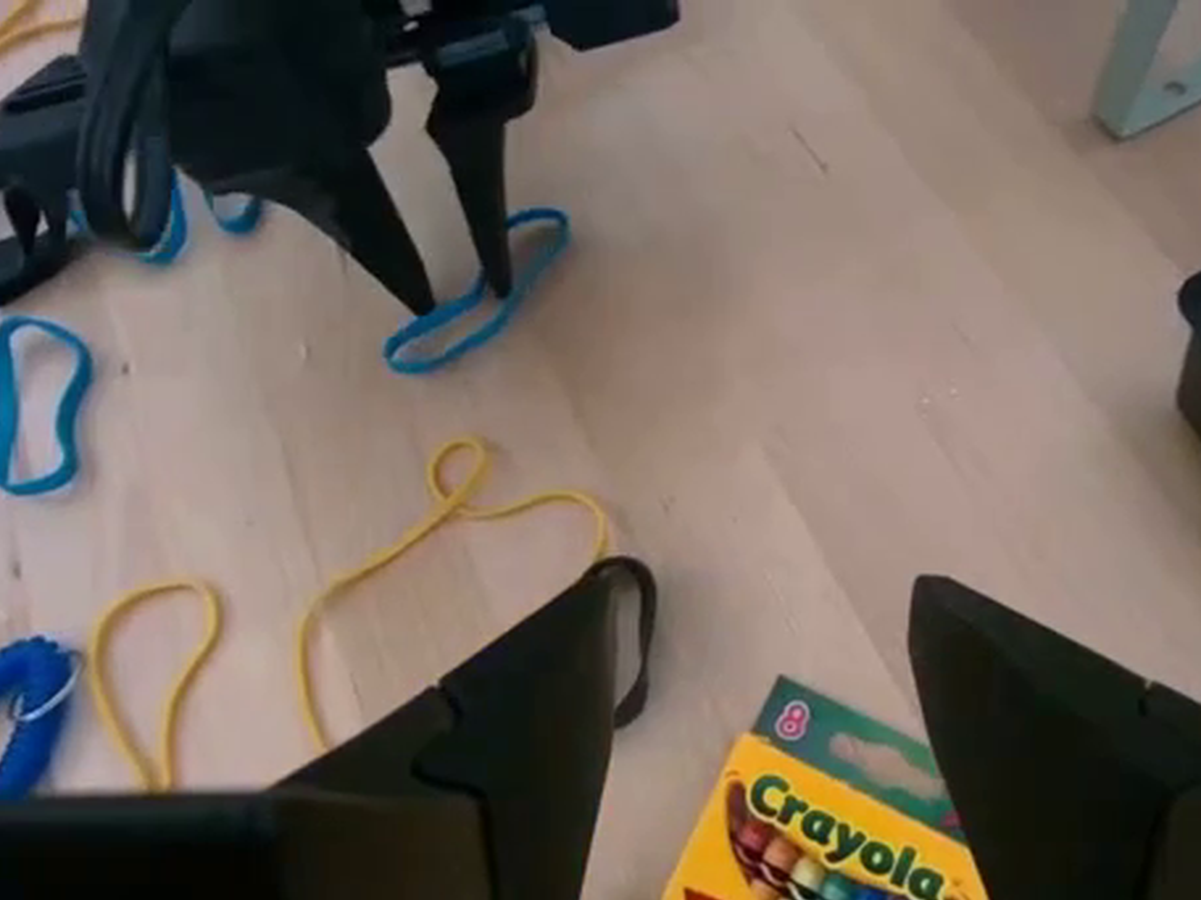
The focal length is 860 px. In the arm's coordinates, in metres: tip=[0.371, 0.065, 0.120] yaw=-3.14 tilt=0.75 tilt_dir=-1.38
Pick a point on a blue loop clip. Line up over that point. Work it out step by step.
Blue loop clip: pixel (27, 675)
Going straight down, the gripper lands at: (815, 717)
Offset right in the image: about -0.237 m
Offset up in the image: about 0.012 m
Image right, in the arm's axes = (cos(yaw), sin(yaw)) = (cos(-3.14), sin(-3.14)) = (-1.000, -0.002)
Image up, in the arm's axes = (-sin(yaw), cos(yaw)) = (0.002, -1.000)
Move = offset right * image right + offset up * image up = -0.237 * (-1.000, -0.002) + 0.012 * (0.002, -1.000) = (0.237, -0.012) m
Target = tip + move = (0.371, 0.065) + (0.237, -0.012) = (0.608, 0.053) m
Length of the move = sqrt(0.237^2 + (-0.012)^2) = 0.237 m
Lined up to begin with (within 0.02 m)? 0.237 >= 0.02, so no
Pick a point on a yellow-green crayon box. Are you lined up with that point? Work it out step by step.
Yellow-green crayon box: pixel (823, 859)
Going straight down, the gripper lands at: (815, 717)
Offset right in the image: about 0.001 m
Offset up in the image: about -0.035 m
Image right, in the arm's axes = (cos(yaw), sin(yaw)) = (cos(-3.14), sin(-3.14)) = (-1.000, -0.002)
Image up, in the arm's axes = (-sin(yaw), cos(yaw)) = (0.002, -1.000)
Move = offset right * image right + offset up * image up = 0.001 * (-1.000, -0.002) + (-0.035) * (0.002, -1.000) = (-0.001, 0.035) m
Target = tip + move = (0.371, 0.065) + (-0.001, 0.035) = (0.370, 0.100) m
Length of the move = sqrt((-0.001)^2 + 0.035^2) = 0.035 m
Lined up (within 0.02 m)? 0.035 >= 0.02, so no
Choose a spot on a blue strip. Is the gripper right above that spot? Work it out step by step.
Blue strip: pixel (3, 380)
Going straight down, the gripper lands at: (815, 717)
Offset right in the image: about -0.286 m
Offset up in the image: about 0.118 m
Image right, in the arm's axes = (cos(yaw), sin(yaw)) = (cos(-3.14), sin(-3.14)) = (-1.000, -0.002)
Image up, in the arm's axes = (-sin(yaw), cos(yaw)) = (0.002, -1.000)
Move = offset right * image right + offset up * image up = -0.286 * (-1.000, -0.002) + 0.118 * (0.002, -1.000) = (0.286, -0.117) m
Target = tip + move = (0.371, 0.065) + (0.286, -0.117) = (0.657, -0.052) m
Length of the move = sqrt(0.286^2 + (-0.117)^2) = 0.309 m
Lined up (within 0.02 m)? 0.309 >= 0.02, so no
